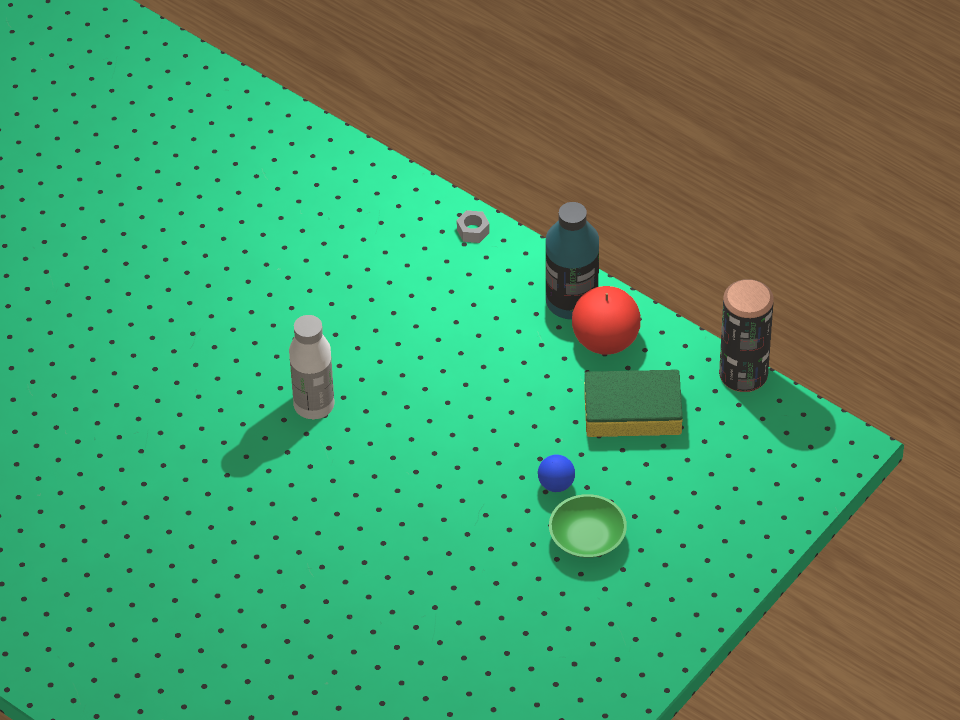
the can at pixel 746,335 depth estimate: 12.9 feet
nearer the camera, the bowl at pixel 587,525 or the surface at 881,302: the bowl at pixel 587,525
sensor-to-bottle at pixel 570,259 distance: 13.1 feet
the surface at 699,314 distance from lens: 16.7 feet
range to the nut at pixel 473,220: 13.6 feet
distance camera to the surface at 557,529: 12.7 feet
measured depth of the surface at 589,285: 13.2 feet
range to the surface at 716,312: 16.7 feet
